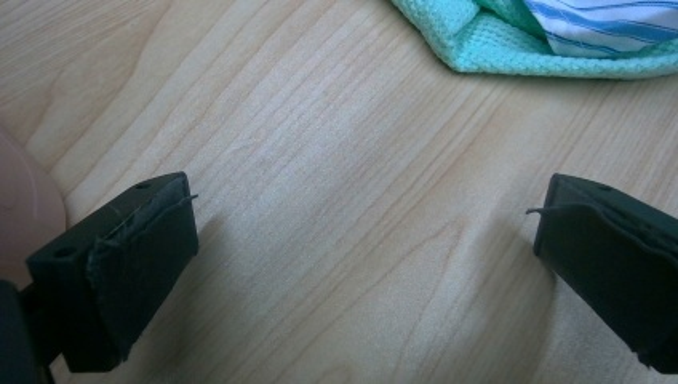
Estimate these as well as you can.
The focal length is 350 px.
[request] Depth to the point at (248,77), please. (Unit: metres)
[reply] 0.118
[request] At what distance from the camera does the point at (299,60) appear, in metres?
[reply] 0.121
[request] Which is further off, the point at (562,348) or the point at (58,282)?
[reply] point at (562,348)
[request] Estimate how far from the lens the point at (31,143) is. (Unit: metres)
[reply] 0.109
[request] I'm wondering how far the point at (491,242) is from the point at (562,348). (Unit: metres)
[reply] 0.031
